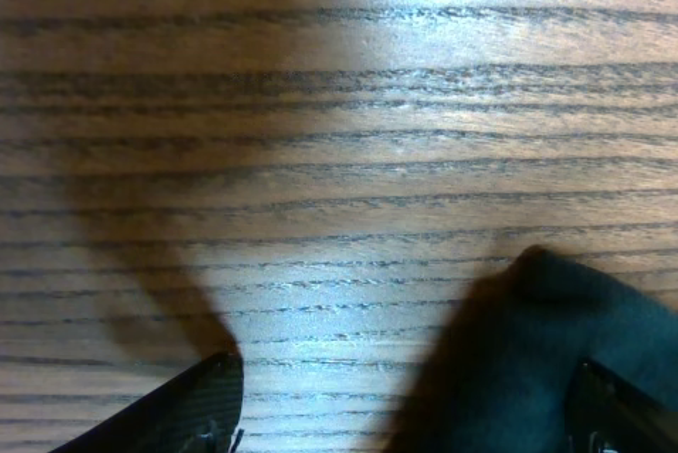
What lateral correction lines the TCP up with the dark fabric at column 552, row 314? Answer in cm. Reply in plain English.
3.4 centimeters right.

Compute the depth of the dark fabric at column 552, row 314 in camera coordinates. Answer in cm. Reply in plain English.
Its depth is about 10.7 centimeters.

Tell me whether the dark fabric at column 552, row 314 is above or below the gripper axis in the wrist view, and how far. Answer in cm. Reply in plain English.
Nudge it 0.4 centimeters up.

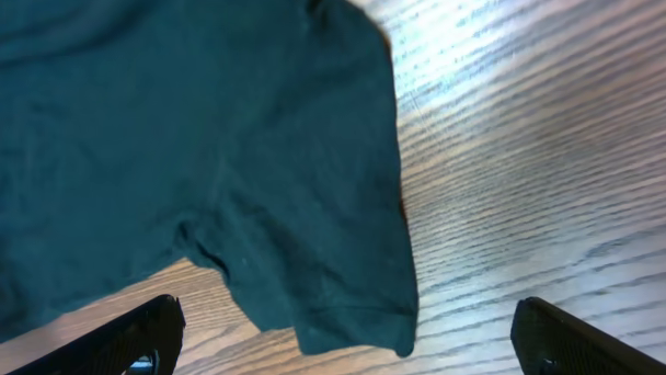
What lateral correction lines the TCP up with the black cloth at column 198, row 113? Answer in cm. Reply in plain English.
8.7 centimeters left.

Compute the depth of the black cloth at column 198, row 113 in camera coordinates. Answer in cm. Reply in plain English.
Its depth is about 20.5 centimeters.

Tell me whether the black cloth at column 198, row 113 is above or below the gripper axis in the wrist view, and how far. Answer in cm. Reply in plain English.
Nudge it 2.4 centimeters up.

